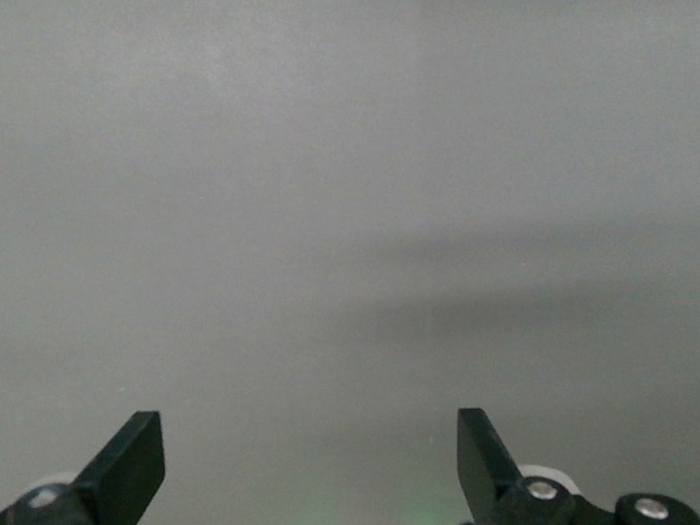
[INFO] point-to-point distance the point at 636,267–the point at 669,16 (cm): 26.7
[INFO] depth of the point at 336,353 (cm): 61.0
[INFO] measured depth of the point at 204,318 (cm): 59.8
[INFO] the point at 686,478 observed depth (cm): 65.8
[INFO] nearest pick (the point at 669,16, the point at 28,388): point at 669,16
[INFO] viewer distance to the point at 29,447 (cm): 64.3
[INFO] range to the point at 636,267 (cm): 58.2
